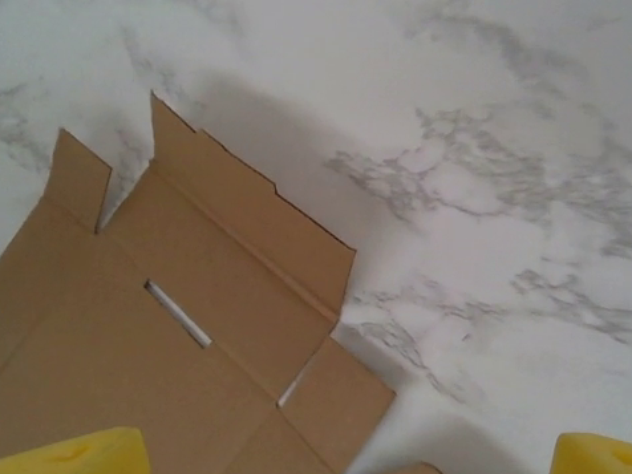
What is the distance between the camera and the surface at (353,52)?
Answer: 0.300 metres
Distance from the surface at (353,124) to the surface at (0,282)?
Answer: 0.249 metres
Which of the surface at (353,124) and the surface at (511,449) is at the greater distance from the camera?
Answer: The surface at (353,124)
From the surface at (511,449), how far is the surface at (626,5)?
Answer: 0.217 metres
How far back from the lens is the surface at (242,7)?
Answer: 0.339 metres
Where along the depth axis is the surface at (626,5), counting from the camera?
Answer: 0.248 metres
